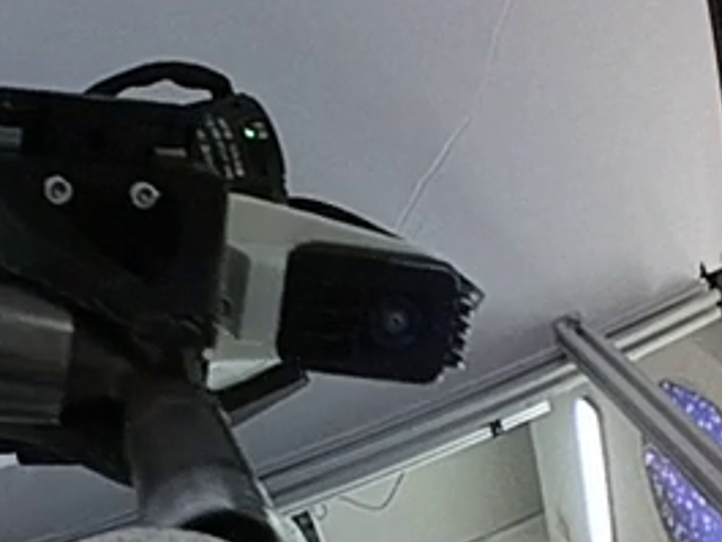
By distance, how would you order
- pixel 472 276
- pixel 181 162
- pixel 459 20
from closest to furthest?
pixel 181 162
pixel 459 20
pixel 472 276

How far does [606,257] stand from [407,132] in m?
0.255

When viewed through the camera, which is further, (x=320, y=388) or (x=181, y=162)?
(x=320, y=388)

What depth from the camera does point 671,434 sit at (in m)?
0.735

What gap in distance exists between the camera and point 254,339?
257 millimetres

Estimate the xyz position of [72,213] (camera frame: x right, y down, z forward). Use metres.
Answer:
(-0.069, -0.014, 0.214)

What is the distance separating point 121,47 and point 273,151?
414 mm

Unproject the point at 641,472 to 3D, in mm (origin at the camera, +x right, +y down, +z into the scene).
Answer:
(1381, 970, 4333)

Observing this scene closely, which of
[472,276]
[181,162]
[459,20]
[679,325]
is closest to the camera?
[181,162]

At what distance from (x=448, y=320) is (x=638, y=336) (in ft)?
2.386

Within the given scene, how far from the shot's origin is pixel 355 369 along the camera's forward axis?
26.2 centimetres

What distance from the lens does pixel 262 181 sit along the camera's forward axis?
326 millimetres

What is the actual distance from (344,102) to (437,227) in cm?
14.7

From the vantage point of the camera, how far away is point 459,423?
35.87 inches

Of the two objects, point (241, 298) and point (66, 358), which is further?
point (241, 298)

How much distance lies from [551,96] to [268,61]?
261mm

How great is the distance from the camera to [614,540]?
16.411 feet

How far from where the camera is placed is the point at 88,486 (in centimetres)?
84.5

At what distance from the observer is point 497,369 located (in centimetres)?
91.6

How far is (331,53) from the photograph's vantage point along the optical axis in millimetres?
744

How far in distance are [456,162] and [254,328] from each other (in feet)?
1.901

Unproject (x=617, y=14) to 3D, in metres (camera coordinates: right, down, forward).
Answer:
(0.238, -0.225, 0.803)

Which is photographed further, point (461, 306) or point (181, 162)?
point (461, 306)
